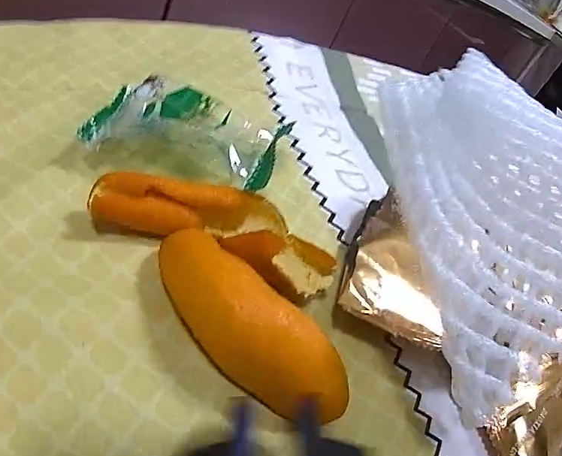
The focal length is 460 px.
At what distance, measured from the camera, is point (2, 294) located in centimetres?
12.1

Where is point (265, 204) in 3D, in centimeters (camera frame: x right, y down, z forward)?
(-0.5, -0.8, 16.4)

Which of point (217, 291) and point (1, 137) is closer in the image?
point (217, 291)

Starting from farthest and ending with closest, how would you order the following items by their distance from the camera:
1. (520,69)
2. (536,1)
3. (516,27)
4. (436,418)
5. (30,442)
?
(536,1) > (520,69) > (516,27) > (436,418) > (30,442)

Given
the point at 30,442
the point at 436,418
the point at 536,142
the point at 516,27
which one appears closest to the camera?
the point at 30,442

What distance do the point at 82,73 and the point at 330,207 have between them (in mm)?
138

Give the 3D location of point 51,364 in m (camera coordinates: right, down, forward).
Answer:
(-0.064, 0.036, 0.114)

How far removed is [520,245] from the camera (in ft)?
0.417

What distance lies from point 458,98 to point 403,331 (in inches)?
3.23

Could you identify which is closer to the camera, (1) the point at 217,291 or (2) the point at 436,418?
(1) the point at 217,291

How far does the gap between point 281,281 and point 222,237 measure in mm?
24

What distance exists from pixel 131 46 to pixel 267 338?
18.7 cm

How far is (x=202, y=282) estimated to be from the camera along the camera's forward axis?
0.128m

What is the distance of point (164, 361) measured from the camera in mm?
130

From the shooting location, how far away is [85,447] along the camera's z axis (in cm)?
10.3

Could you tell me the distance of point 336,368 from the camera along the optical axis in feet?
0.412

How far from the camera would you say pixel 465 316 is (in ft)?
0.442

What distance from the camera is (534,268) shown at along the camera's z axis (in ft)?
0.410

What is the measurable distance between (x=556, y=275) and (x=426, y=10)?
90.8 cm

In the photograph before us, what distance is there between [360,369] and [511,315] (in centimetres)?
5.7

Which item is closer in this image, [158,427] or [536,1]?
[158,427]

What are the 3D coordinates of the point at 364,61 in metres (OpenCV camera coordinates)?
(0.061, -0.123, 0.321)

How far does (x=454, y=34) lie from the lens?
1010 millimetres
